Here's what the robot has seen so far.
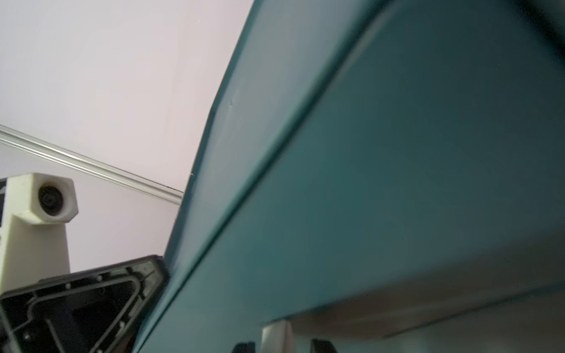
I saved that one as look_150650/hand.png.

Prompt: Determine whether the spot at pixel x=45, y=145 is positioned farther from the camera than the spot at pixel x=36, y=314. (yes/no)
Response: Yes

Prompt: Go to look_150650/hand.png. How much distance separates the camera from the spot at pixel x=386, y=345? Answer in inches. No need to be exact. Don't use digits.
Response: Four inches

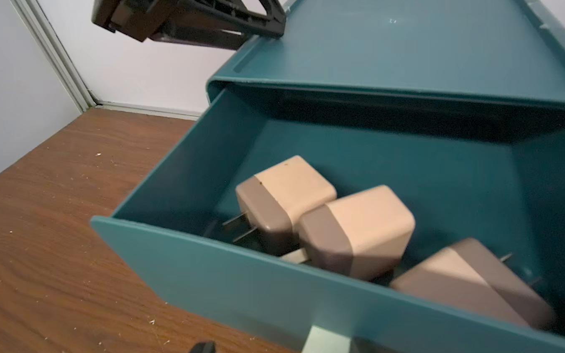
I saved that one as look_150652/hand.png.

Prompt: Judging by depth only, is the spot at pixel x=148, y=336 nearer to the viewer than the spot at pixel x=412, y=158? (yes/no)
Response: No

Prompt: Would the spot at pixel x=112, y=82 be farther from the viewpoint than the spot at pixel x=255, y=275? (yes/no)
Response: Yes

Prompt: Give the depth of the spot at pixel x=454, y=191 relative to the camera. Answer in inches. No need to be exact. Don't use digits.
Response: Seven inches

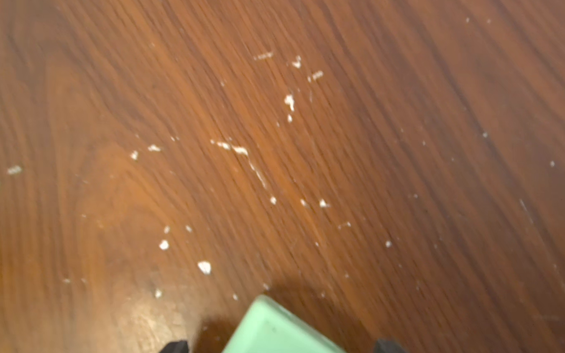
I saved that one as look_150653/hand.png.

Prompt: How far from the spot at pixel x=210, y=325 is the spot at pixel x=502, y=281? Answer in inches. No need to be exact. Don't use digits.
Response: Five inches

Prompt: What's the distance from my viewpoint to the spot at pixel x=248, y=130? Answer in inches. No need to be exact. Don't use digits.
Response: Five inches

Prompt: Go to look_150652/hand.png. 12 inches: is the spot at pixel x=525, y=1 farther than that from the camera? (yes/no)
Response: No

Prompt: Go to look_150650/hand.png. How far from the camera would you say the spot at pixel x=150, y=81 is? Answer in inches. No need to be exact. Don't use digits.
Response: Eighteen inches

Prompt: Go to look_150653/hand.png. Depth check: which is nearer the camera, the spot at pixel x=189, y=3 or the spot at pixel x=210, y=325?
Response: The spot at pixel x=210, y=325

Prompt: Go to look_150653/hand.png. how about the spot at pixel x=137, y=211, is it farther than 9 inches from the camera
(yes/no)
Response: No

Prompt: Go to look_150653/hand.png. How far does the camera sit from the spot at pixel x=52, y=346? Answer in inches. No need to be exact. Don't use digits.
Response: Four inches

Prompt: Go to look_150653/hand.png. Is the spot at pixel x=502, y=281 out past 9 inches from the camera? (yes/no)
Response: No

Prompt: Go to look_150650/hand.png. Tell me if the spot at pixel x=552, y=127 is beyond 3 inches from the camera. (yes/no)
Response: No

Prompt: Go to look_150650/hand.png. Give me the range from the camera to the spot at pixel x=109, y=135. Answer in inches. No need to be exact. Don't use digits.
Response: Twenty-four inches

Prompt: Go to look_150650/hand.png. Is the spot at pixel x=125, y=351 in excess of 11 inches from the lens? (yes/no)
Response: No

